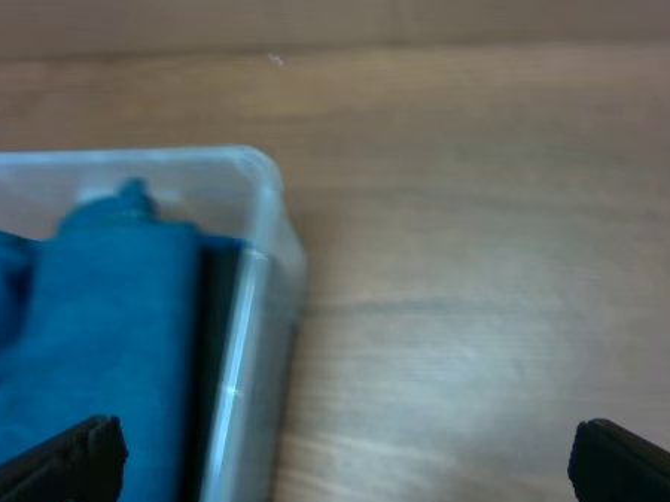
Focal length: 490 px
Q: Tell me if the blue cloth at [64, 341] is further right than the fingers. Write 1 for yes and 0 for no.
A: 0
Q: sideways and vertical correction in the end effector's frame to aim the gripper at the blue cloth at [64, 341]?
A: 18.1 cm to the left / 10.0 cm down
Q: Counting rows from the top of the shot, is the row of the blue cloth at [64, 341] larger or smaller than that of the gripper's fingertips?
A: smaller
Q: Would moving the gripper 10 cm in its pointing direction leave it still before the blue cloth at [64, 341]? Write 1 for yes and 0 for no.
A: 1
